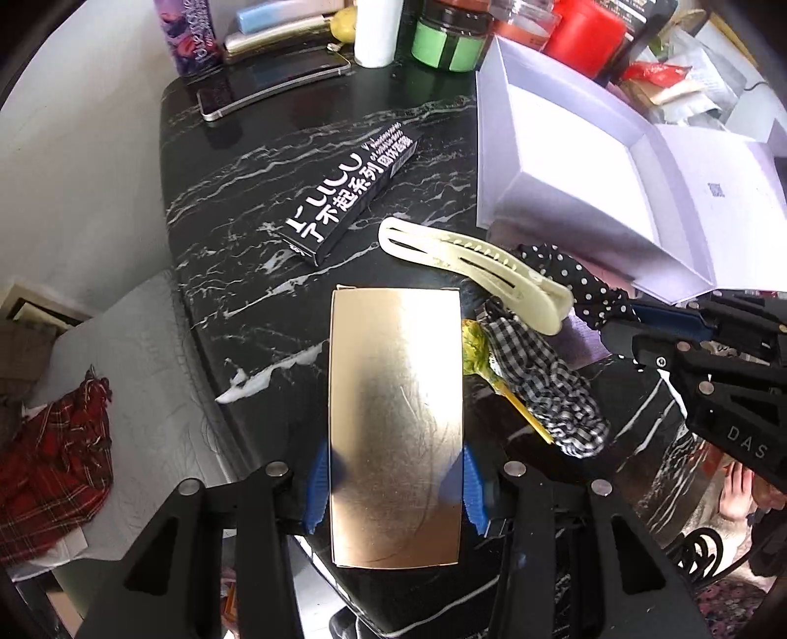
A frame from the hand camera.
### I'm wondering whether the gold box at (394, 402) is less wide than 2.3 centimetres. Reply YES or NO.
NO

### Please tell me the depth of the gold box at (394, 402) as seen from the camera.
9.5 centimetres

